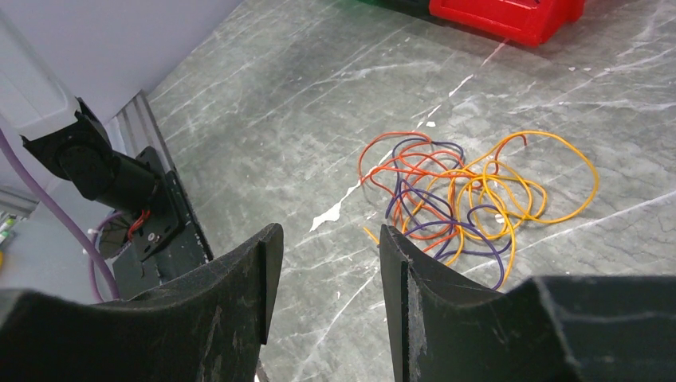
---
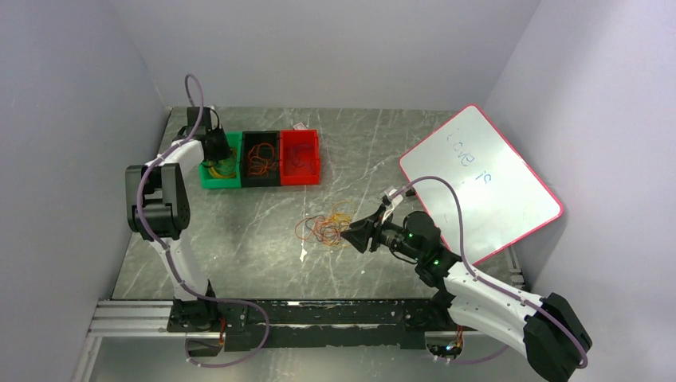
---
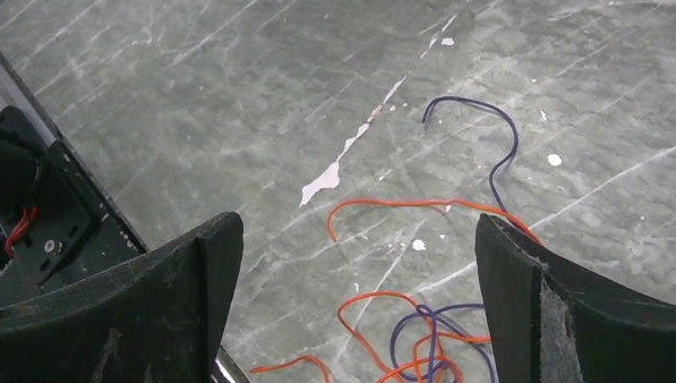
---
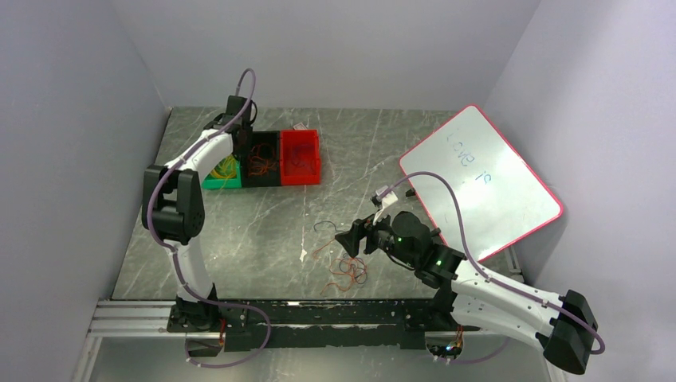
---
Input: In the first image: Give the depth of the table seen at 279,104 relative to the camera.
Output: ~44.6 centimeters
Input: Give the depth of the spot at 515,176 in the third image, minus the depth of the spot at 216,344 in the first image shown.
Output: 21.3 centimeters
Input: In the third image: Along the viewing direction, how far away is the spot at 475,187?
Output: ~29.4 centimeters
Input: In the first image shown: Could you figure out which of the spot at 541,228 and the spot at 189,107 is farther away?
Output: the spot at 189,107
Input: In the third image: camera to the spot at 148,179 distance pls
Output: ~41.1 centimeters
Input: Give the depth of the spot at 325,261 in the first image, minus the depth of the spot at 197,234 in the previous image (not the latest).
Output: 18.4 centimeters
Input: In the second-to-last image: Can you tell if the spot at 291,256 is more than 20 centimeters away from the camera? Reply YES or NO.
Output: YES
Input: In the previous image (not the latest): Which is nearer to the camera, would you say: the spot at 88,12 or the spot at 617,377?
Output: the spot at 617,377
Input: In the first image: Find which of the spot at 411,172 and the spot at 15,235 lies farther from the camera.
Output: the spot at 15,235
